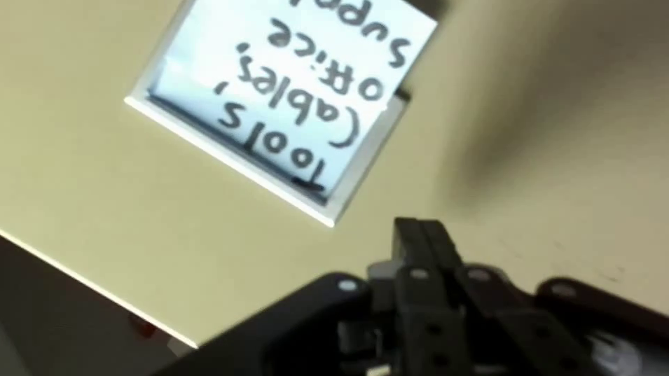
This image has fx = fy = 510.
ok so the spot at pixel x=507, y=166 and the spot at pixel x=576, y=302, which one is further away from the camera in this shot Answer: the spot at pixel x=507, y=166
The spot at pixel x=374, y=308 — depth (m)? Answer: 0.121 m
how far apart the spot at pixel x=333, y=302 and the spot at pixel x=374, y=308
Measure in m. Answer: 0.014 m
